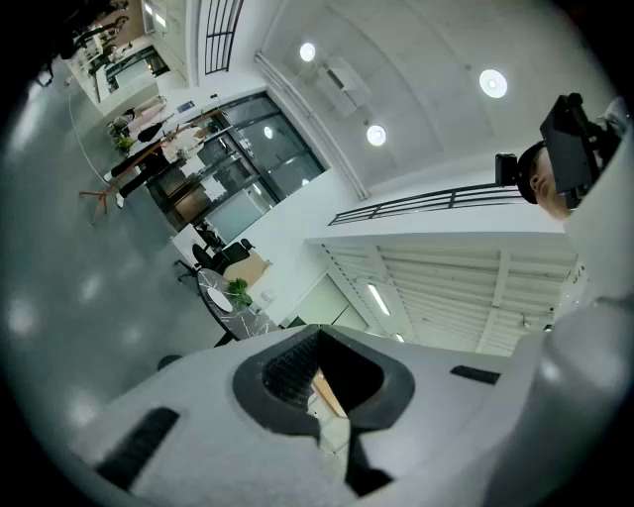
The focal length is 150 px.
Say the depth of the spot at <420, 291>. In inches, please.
Approximately 101.7in.
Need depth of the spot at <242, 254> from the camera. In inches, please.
It's roughly 94.9in from the lens.
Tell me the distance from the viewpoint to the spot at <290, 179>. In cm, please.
Estimated at 417.5cm.
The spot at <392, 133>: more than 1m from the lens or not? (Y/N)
Y
